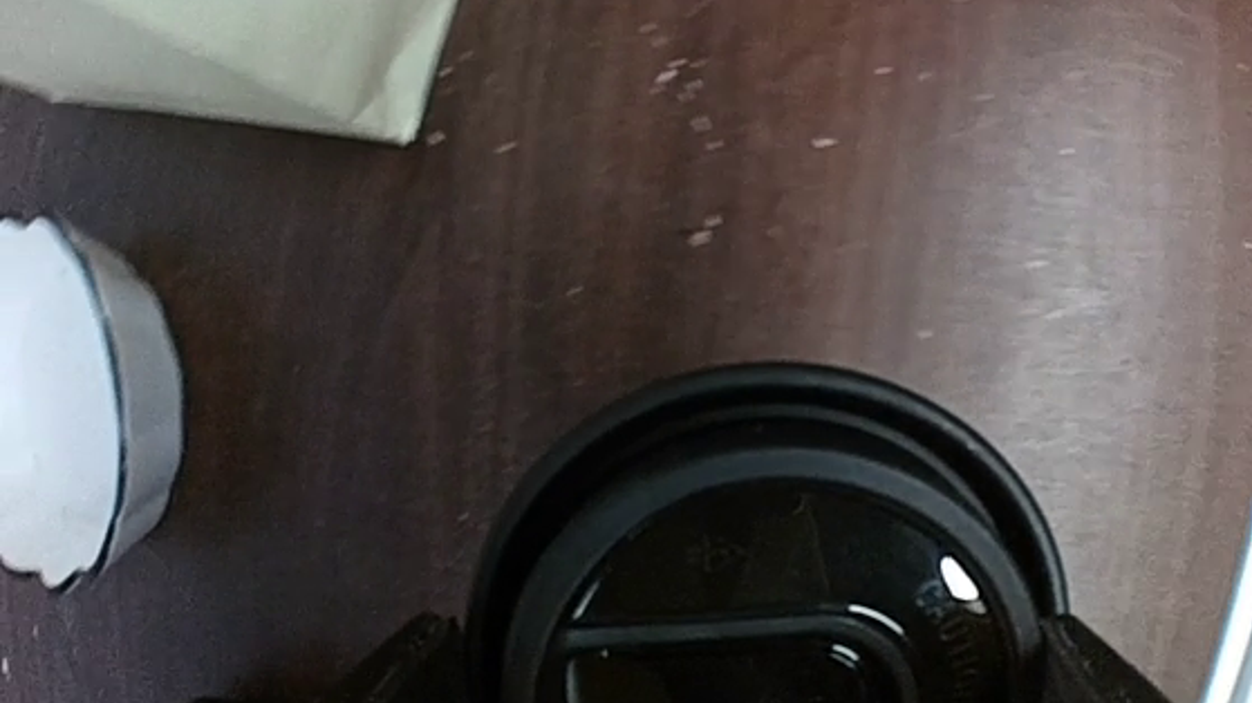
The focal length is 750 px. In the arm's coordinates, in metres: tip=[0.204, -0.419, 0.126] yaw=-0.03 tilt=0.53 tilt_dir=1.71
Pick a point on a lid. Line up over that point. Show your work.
Lid: pixel (773, 578)
Going straight down, the gripper lands at: (744, 668)
Gap right in the image ~ 0.005 m
Gap up in the image ~ 0.015 m
Image right, in the arm's axes = (cos(yaw), sin(yaw)) = (cos(-0.03), sin(-0.03)) = (1.000, -0.030)
Image up, in the arm's axes = (-sin(yaw), cos(yaw)) = (0.030, 1.000)
Move = gap right * image right + gap up * image up = 0.005 * (1.000, -0.030) + 0.015 * (0.030, 1.000) = (0.005, 0.015) m
Goal = tip + move = (0.204, -0.419) + (0.005, 0.015) = (0.209, -0.404) m
Distance to move = sqrt(0.005**2 + 0.015**2) = 0.016 m
Lined up already (within 0.02 m)? 0.016 < 0.02, so yes
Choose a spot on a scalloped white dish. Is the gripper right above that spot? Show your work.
Scalloped white dish: pixel (92, 399)
Going straight down, the gripper lands at: (744, 668)
Gap right in the image ~ -0.216 m
Gap up in the image ~ 0.021 m
Image right, in the arm's axes = (cos(yaw), sin(yaw)) = (cos(-0.03), sin(-0.03)) = (1.000, -0.030)
Image up, in the arm's axes = (-sin(yaw), cos(yaw)) = (0.030, 1.000)
Move = gap right * image right + gap up * image up = -0.216 * (1.000, -0.030) + 0.021 * (0.030, 1.000) = (-0.215, 0.027) m
Goal = tip + move = (0.204, -0.419) + (-0.215, 0.027) = (-0.011, -0.392) m
Distance to move = sqrt((-0.215)**2 + 0.027**2) = 0.217 m
Lined up (within 0.02 m)? 0.217 >= 0.02, so no
